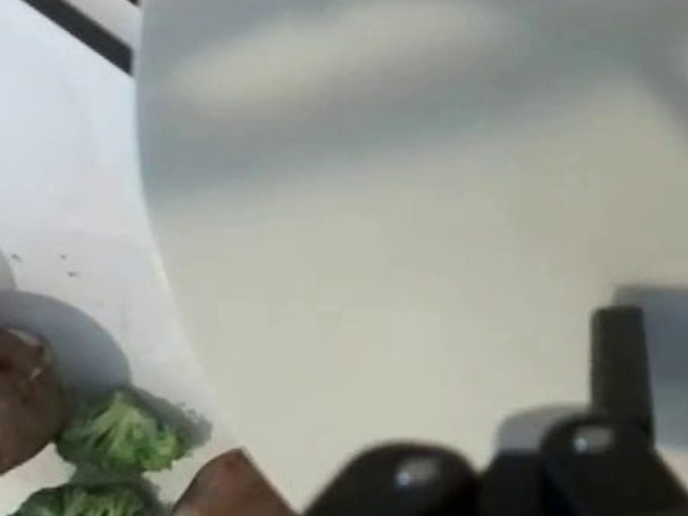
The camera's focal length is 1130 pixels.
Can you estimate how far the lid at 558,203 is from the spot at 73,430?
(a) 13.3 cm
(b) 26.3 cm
(b)
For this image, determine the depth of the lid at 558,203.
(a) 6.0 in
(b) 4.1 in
(a)
